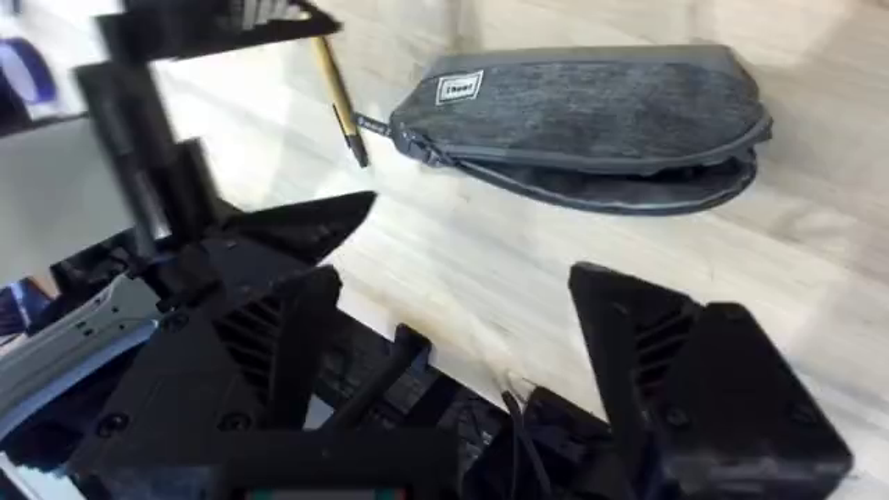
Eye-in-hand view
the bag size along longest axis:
229 mm.
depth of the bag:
275 mm.
